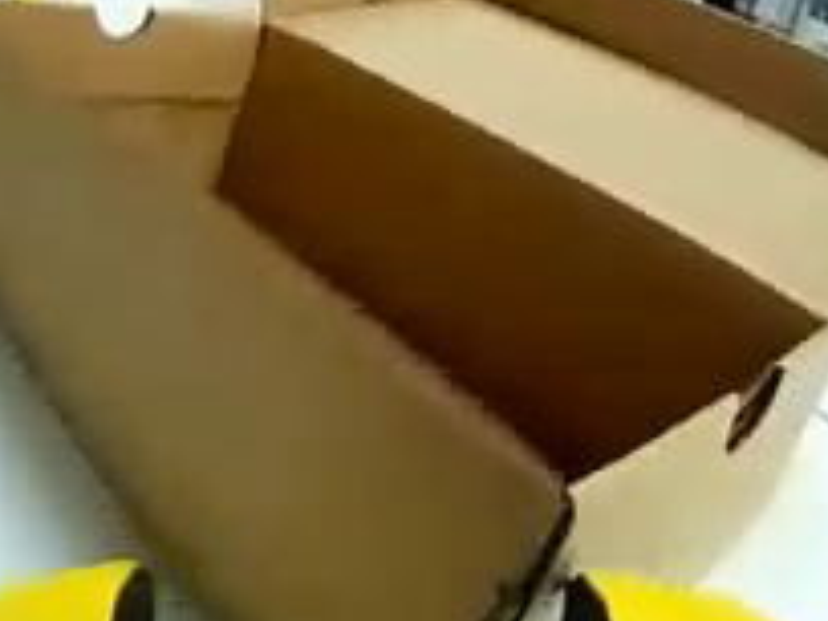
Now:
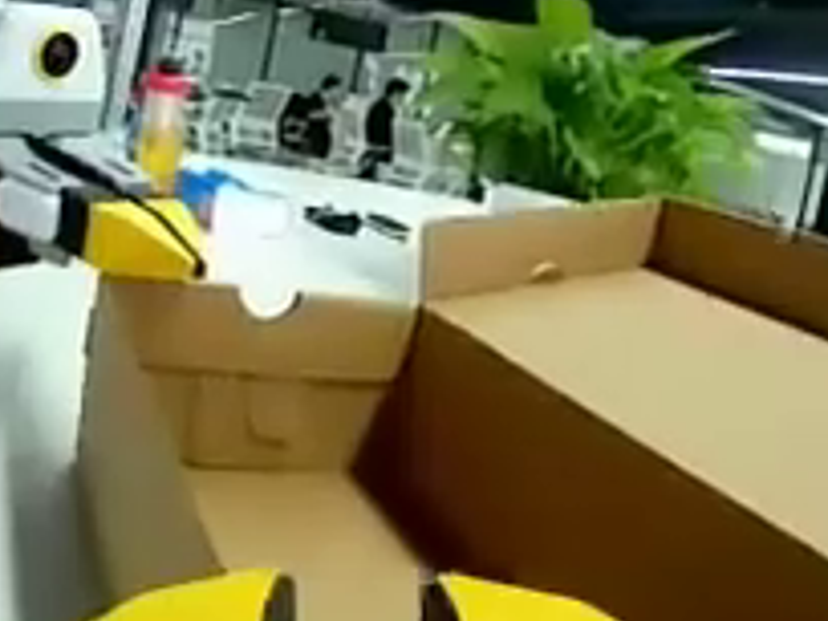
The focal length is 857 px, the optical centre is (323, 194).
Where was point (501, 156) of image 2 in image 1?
out of view
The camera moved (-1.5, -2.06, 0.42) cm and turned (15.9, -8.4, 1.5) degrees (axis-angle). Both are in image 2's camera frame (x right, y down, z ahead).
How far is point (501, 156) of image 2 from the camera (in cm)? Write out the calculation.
Same point in image 1: out of view, so can't triangulate
Depth by eye ≈ 84.5 cm
